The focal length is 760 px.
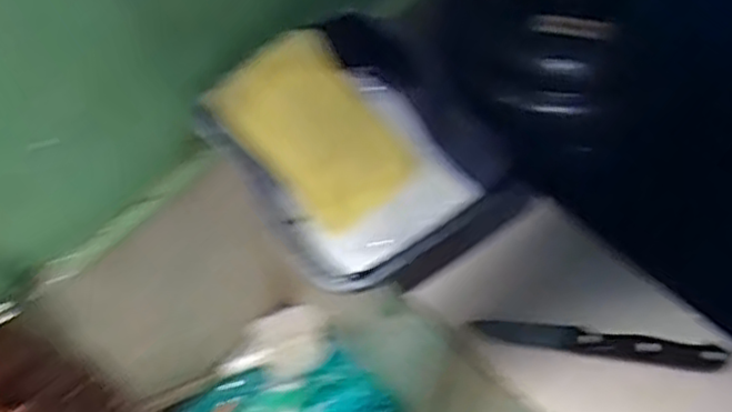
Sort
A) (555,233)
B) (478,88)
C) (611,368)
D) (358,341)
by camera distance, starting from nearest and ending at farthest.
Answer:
(611,368) → (555,233) → (478,88) → (358,341)

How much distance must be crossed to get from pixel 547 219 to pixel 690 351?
14.0cm

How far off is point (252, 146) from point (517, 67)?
9.34 inches

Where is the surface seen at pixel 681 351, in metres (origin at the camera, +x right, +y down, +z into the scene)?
(0.224, 0.103, 0.546)

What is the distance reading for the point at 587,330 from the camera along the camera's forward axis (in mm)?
568

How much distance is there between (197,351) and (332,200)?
44.8 centimetres

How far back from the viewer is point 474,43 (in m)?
0.655

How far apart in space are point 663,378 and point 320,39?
0.349 meters

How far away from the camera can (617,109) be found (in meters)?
0.643

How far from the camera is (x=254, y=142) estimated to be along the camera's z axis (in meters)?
0.573

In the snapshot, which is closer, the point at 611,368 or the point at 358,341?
the point at 611,368

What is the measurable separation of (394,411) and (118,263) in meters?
0.374

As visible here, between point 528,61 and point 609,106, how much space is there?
0.077m

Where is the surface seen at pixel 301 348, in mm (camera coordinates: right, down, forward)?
(-76, 168, 905)

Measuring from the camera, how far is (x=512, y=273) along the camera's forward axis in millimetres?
590

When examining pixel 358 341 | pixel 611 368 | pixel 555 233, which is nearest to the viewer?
pixel 611 368

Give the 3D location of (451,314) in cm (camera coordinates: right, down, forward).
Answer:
(6.5, 8.2, 58.1)

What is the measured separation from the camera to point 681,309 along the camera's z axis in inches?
22.41

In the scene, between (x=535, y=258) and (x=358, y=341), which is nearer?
(x=535, y=258)

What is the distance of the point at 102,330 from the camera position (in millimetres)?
923

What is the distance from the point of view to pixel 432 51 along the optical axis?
2.203 ft

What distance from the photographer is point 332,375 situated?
88.4 centimetres
